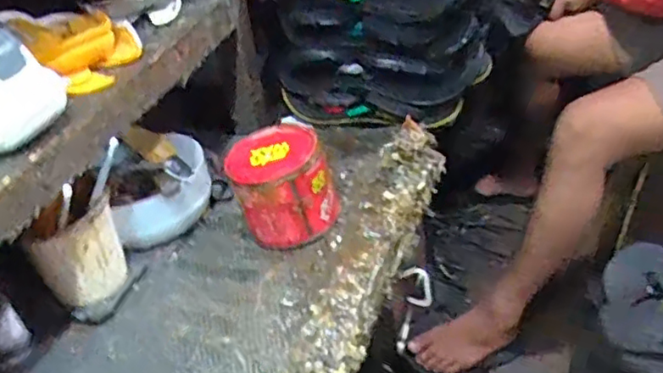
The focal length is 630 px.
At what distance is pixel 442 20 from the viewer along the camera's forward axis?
78.1cm

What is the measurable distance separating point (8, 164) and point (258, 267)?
0.265 m

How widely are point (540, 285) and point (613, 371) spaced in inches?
9.58

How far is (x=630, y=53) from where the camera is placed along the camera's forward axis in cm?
125.6

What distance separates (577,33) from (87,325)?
3.537 feet

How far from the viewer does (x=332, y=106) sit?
0.891 metres

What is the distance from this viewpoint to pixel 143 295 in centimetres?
64.1

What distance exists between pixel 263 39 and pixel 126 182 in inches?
12.36

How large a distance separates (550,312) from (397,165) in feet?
2.275

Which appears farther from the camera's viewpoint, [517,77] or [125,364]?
[517,77]

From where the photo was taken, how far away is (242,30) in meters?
0.769

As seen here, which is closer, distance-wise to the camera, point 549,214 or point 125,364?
point 125,364

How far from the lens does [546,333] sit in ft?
4.044

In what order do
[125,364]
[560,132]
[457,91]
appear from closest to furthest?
[125,364]
[457,91]
[560,132]

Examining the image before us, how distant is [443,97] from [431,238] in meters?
0.738

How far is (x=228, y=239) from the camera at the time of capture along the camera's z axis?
2.327 ft

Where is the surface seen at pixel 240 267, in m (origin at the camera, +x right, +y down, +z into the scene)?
(-0.096, 0.086, 0.667)

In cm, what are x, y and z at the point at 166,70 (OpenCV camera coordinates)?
(-16.6, -11.6, 63.5)

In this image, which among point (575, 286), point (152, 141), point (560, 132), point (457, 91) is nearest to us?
point (152, 141)

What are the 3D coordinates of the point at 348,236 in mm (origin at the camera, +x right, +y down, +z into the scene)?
(17, 53, 667)

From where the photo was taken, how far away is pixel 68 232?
56.4 cm

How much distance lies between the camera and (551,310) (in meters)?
1.251

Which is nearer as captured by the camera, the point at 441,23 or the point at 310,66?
the point at 441,23
